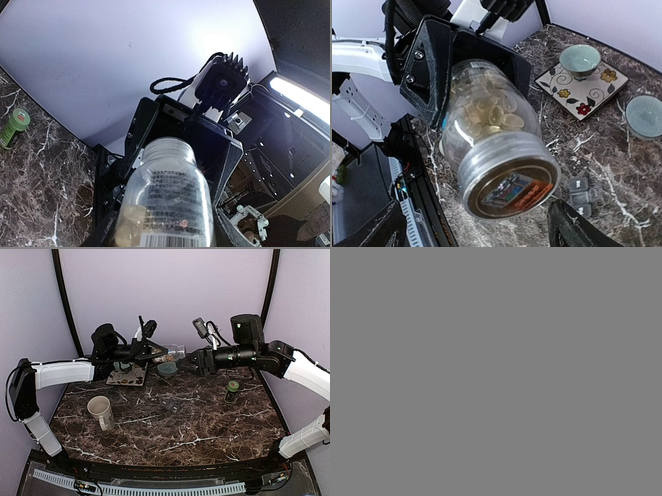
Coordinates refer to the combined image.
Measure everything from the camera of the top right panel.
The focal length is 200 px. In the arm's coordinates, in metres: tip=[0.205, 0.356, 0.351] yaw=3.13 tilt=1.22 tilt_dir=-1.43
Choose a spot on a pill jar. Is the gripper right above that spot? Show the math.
Pill jar: at (487, 127)
Where the gripper would land: (547, 244)
Offset right in the picture ≈ 0.021 m (as if seen from straight overhead; perspective puts the point's pixel left of the landing spot)
Offset up in the picture ≈ 0.023 m
Picture right, in the arm's axes = (cos(yaw), sin(yaw)) = (cos(3.13), sin(3.13)) = (-1.000, 0.012)
Picture up, in the arm's axes = (-sin(yaw), cos(yaw)) = (-0.012, -1.000)
Move = offset right × picture right + offset up × picture up = 0.021 × (-1.000, 0.012) + 0.023 × (-0.012, -1.000) = (-0.021, -0.023) m
Goal = tip + move = (0.205, 0.356) + (-0.021, -0.023) = (0.184, 0.333) m
Distance to move = √((-0.021)² + (-0.023)²) = 0.031 m
Lined up (within 0.02 m)? 0.031 ≥ 0.02, so no
